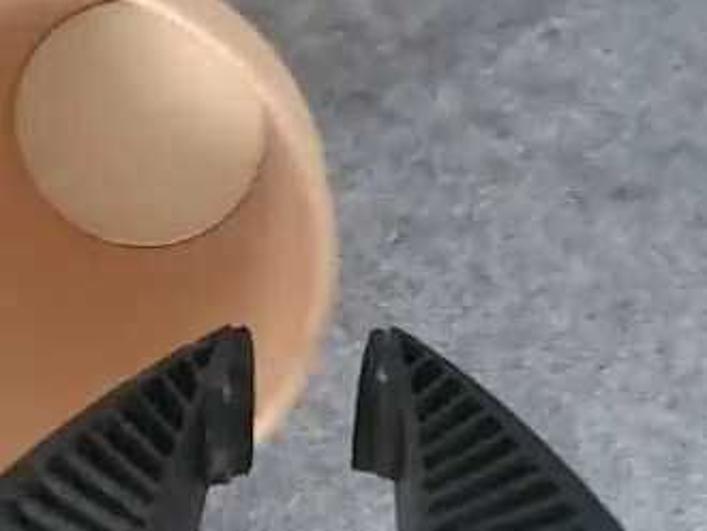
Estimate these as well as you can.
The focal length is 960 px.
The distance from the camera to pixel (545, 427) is 265 mm.
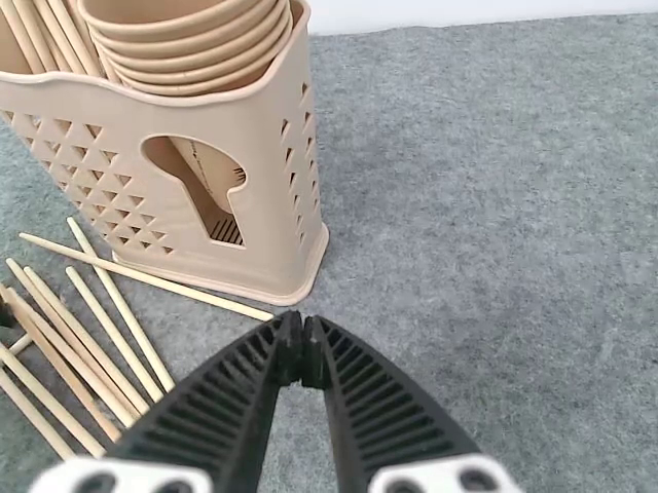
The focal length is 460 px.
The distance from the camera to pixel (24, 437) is 253 mm.
